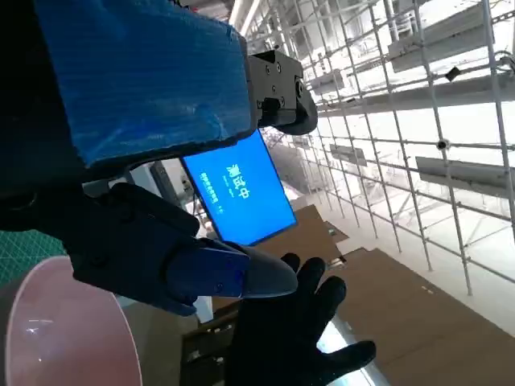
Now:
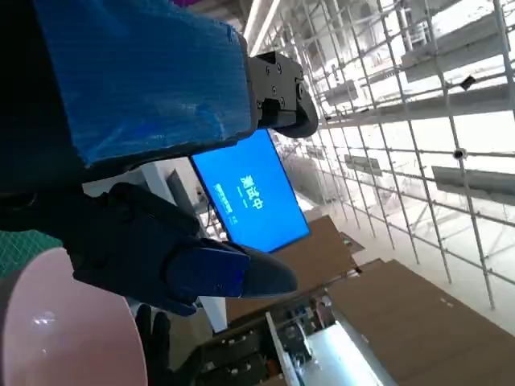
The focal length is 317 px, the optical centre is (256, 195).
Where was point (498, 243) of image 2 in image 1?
[477, 232]
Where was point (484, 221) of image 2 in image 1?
[464, 211]
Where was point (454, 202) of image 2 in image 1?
[436, 192]
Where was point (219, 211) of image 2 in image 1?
[204, 200]
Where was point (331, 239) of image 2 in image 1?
[317, 228]
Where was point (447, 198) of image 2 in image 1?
[429, 188]
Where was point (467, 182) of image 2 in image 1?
[449, 172]
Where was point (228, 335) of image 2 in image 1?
[214, 325]
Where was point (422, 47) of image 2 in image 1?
[408, 37]
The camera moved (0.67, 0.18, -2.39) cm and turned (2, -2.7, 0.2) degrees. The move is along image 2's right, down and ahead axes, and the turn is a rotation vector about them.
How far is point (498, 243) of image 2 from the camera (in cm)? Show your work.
In image 1: (477, 232)
Lens distortion: small
Without the rotation = (477, 232) rotated by (-2, 2.7, -0.2) degrees = (501, 244)
Disparity in x = 501 − 498 = 3 px, too small to triangulate
Estimated depth ≈ 303.8 cm
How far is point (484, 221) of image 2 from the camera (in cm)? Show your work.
In image 1: (464, 211)
Lens distortion: small
Without the rotation = (464, 211) rotated by (-2, 2.7, -0.2) degrees = (487, 222)
Disparity in x = 487 − 484 = 3 px, too small to triangulate
Estimated depth ≈ 315.3 cm
